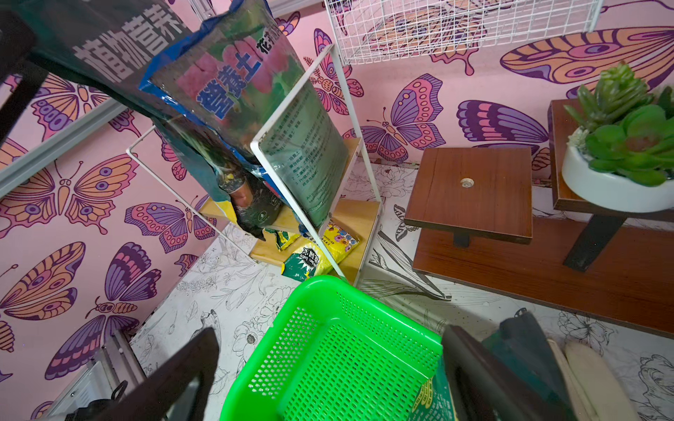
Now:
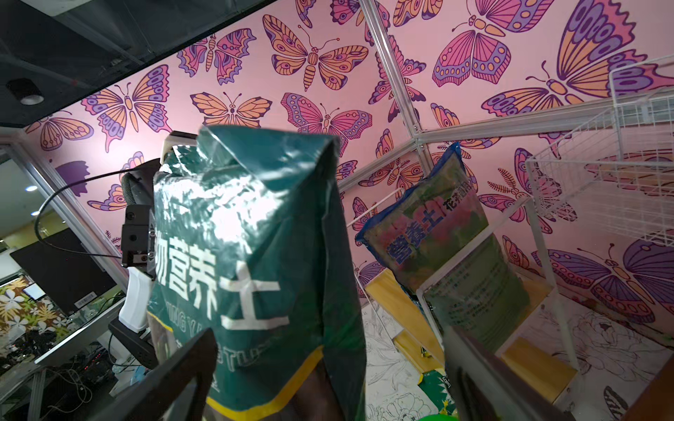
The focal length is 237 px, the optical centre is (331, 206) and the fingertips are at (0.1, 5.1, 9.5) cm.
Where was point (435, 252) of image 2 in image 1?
[261, 103]
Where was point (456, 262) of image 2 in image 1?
[284, 107]
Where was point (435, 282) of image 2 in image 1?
[268, 129]
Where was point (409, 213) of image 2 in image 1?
[216, 54]
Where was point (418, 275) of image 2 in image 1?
[248, 132]
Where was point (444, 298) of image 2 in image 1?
[282, 151]
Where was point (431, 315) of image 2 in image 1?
[275, 174]
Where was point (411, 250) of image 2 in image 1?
[233, 101]
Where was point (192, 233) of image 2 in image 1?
out of view
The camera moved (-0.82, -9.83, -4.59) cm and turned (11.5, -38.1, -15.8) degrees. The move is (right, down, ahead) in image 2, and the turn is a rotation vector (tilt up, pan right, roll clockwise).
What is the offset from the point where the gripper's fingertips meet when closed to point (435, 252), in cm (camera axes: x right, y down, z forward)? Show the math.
In image 1: (261, 103)
Lens distortion: small, but non-square pixels can throw off triangulation
Estimated depth ≈ 30.4 cm
Right of the camera ≈ 13.4 cm
Down from the camera ≈ 5.5 cm
Offset = (right, down, depth) - fingertips = (13.4, 5.5, 30.4) - (0.1, 5.1, 9.5) = (13.3, 0.4, 20.9) cm
Would the fingertips close on that exact spot? no
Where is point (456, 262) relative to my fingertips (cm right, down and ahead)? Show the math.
In image 1: (284, 107)
Lens distortion: small, but non-square pixels can throw off triangulation
Estimated depth ≈ 28.4 cm
Right of the camera ≈ 15.1 cm
Down from the camera ≈ 6.3 cm
Offset = (right, down, depth) - fingertips = (15.1, 6.3, 28.4) - (0.1, 5.1, 9.5) = (15.0, 1.2, 18.9) cm
Would the fingertips close on that exact spot? no
